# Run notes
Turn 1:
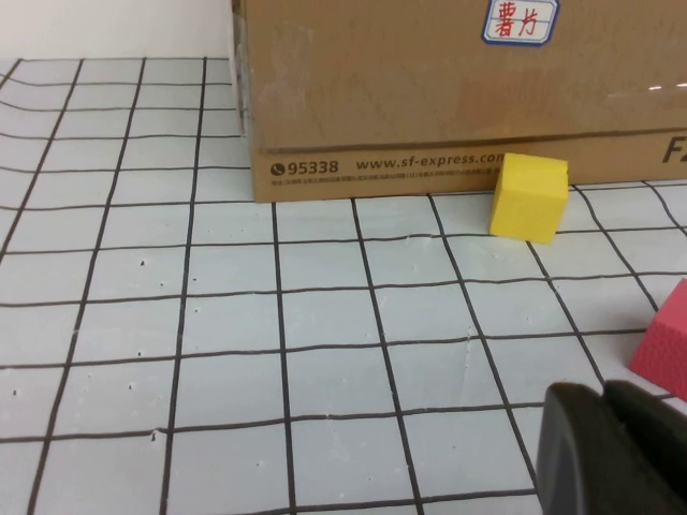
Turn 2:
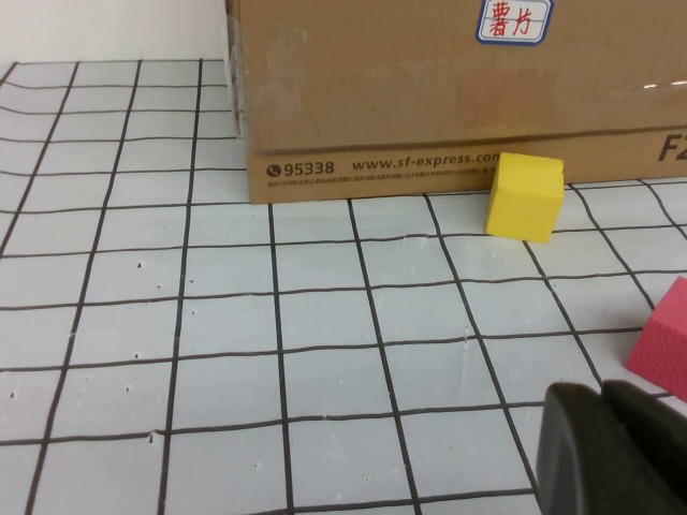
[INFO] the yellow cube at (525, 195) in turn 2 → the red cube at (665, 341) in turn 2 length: 0.108 m
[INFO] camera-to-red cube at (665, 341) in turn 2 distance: 0.284 m
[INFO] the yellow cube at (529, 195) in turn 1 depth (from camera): 0.354 m
